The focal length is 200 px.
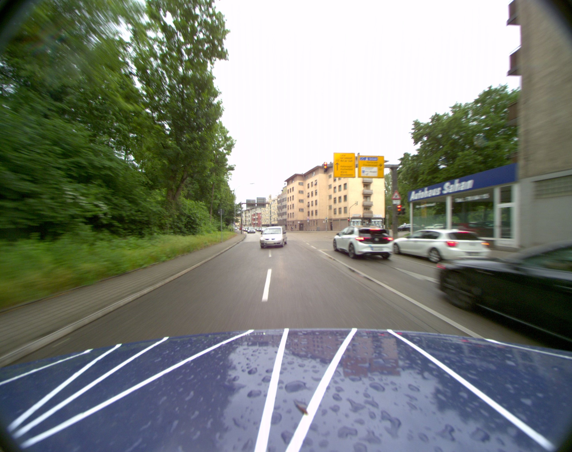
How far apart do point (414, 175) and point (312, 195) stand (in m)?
37.6

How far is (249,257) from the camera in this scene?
11.1 metres

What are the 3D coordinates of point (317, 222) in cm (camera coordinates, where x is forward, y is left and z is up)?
(5791, -884, 170)

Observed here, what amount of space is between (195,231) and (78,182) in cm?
1011

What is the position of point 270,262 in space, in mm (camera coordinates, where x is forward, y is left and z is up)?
(9451, 791, -1593)

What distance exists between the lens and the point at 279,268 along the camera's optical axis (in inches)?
310

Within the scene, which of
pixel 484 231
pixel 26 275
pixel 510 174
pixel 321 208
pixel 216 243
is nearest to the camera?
pixel 26 275

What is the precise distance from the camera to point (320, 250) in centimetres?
1329

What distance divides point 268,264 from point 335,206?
153ft

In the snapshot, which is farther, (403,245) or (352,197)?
(352,197)

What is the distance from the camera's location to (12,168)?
6806 millimetres

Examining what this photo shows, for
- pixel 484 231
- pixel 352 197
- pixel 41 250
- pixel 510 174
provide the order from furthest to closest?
pixel 352 197
pixel 484 231
pixel 510 174
pixel 41 250

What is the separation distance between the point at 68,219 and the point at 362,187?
49.9 m

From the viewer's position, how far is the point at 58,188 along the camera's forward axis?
857cm

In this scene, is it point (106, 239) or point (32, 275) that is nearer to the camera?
point (32, 275)

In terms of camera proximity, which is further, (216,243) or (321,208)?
(321,208)

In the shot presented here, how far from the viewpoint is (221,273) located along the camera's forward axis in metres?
7.47

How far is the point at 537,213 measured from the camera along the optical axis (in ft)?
30.2

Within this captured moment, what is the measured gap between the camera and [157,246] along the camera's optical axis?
10.3m

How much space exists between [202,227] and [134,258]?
582 inches

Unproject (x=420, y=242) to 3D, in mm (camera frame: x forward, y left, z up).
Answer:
(9224, -6141, -640)

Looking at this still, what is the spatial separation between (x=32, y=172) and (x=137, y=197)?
5.49 meters

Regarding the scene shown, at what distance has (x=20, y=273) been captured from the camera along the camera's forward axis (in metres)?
4.42
